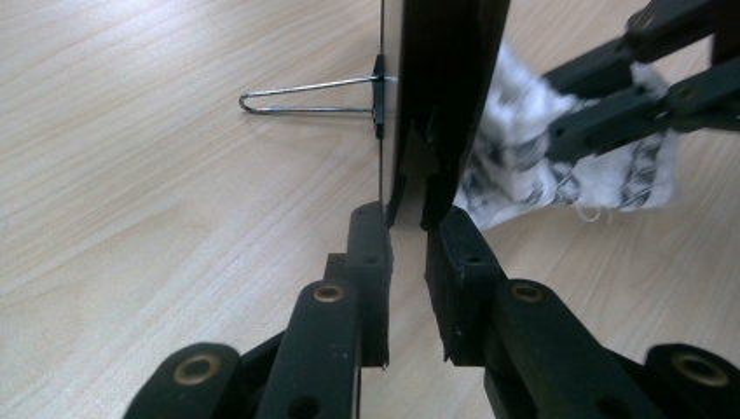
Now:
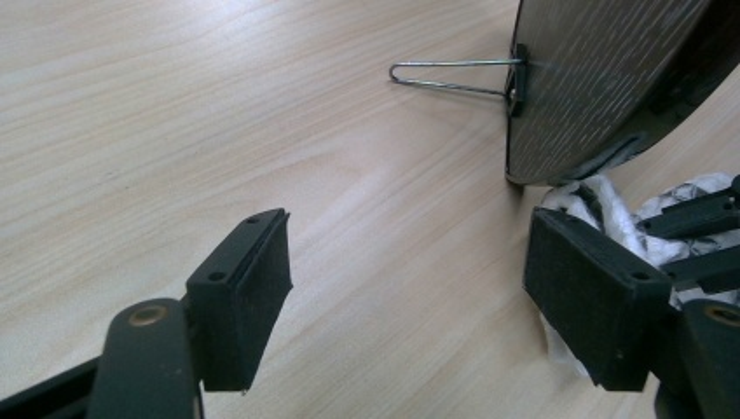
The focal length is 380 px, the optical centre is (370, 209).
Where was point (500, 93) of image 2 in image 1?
[368, 110]
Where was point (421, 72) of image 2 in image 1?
[281, 96]
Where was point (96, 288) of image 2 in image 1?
out of view
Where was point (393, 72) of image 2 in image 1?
[245, 102]
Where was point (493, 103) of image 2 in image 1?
[364, 122]
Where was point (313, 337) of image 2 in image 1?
out of view
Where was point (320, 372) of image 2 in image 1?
out of view
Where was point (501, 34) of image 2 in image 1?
[372, 40]
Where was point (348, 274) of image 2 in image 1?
hidden
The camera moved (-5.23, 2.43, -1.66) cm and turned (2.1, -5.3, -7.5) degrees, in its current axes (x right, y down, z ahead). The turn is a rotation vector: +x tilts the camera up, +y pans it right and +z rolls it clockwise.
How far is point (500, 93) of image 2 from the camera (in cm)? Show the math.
Same point in image 1: (368, 110)
Lens distortion: small
Without the rotation = (368, 110) rotated by (-2.1, 5.3, 7.5) degrees = (415, 127)
Disparity in x = 415 - 500 = -85 px
Pixels from centre = 415 - 370 = 45 px
Depth = (focal length × move right - pixels from centre × move ahead) / disparity = (380 × (-5.23) - 45 × (-1.66)) / (-85) = (-1987.4 - (-74.7)) / (-85) = -1912.7 / (-85) = 22.5 cm
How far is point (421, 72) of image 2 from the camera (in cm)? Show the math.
Same point in image 1: (281, 96)
Lens distortion: small
Without the rotation = (281, 96) rotated by (-2.1, 5.3, 7.5) degrees = (332, 104)
Disparity in x = 332 - 421 = -89 px
Pixels from centre = 332 - 370 = -38 px
Depth = (focal length × move right - pixels from centre × move ahead) / disparity = (380 × (-5.23) - (-38) × (-1.66)) / (-89) = (-1987.4 - 63.08) / (-89) = -2050.48 / (-89) = 23.0 cm
